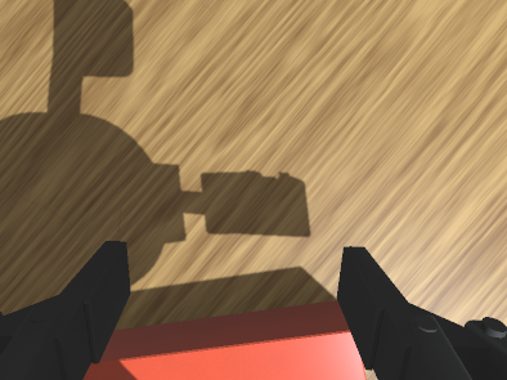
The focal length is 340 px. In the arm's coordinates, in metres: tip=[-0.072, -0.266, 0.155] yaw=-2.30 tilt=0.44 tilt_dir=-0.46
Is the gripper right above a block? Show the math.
Block: at (230, 369)
Spot straight below the gripper: (250, 246)
Offset right in the picture ≈ -0.003 m
Offset up in the picture ≈ -0.043 m
Picture right, in the arm's axes = (cos(yaw), sin(yaw)) = (cos(-2.30), sin(-2.30)) = (-0.666, -0.746)
Picture up, in the arm's axes = (-sin(yaw), cos(yaw)) = (0.746, -0.666)
Move = offset right * picture right + offset up * picture up = -0.003 * (-0.666, -0.746) + (-0.043) * (0.746, -0.666) = (-0.030, 0.031) m
Goal = tip + move = (-0.072, -0.266) + (-0.030, 0.031) = (-0.102, -0.235) m
Distance to move = sqrt((-0.030)^2 + 0.031^2) = 0.043 m
Lined up (within 0.02 m)? 0.043 >= 0.02, so no
